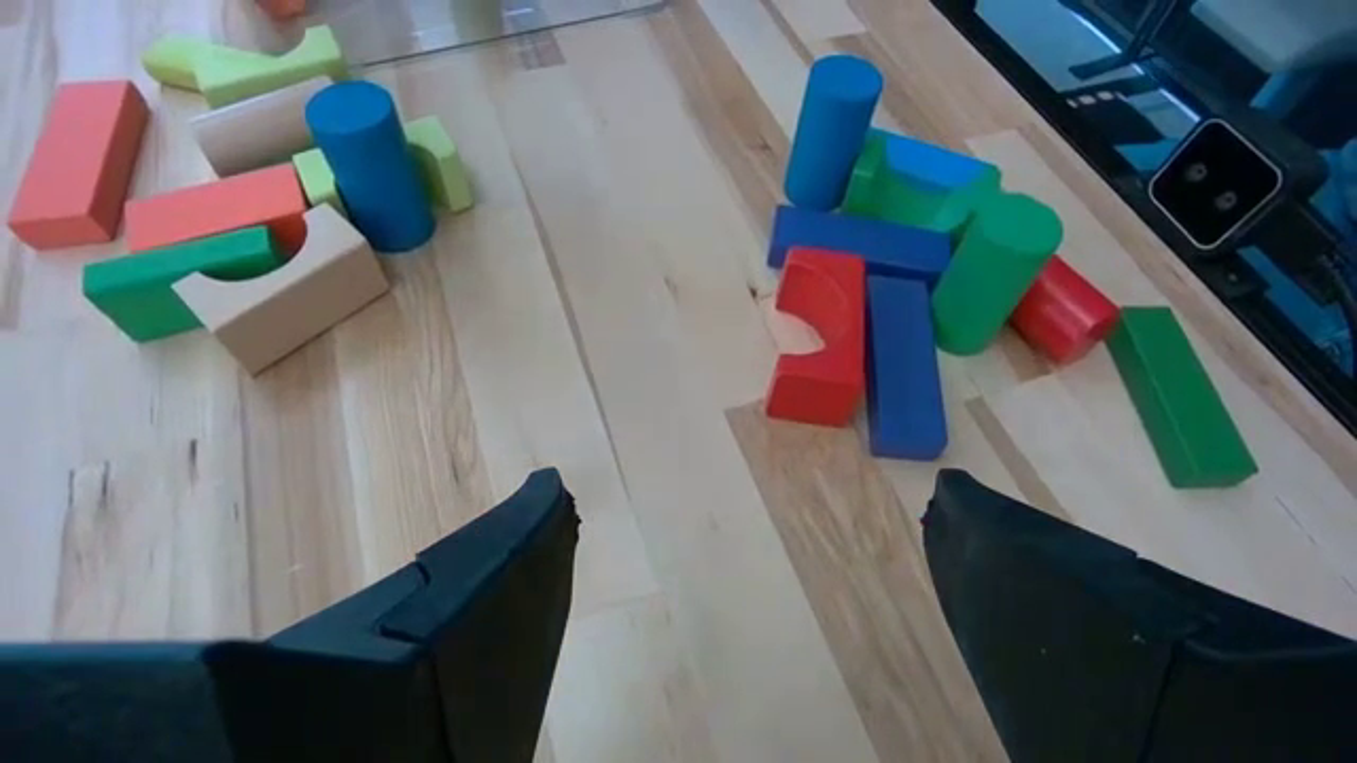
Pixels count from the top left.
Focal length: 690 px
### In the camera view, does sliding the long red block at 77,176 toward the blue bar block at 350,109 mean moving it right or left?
Right.

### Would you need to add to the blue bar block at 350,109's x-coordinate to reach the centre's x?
Yes.

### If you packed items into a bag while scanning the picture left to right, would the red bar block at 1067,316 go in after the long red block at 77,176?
Yes.

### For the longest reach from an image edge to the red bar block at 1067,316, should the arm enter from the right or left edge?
Left.

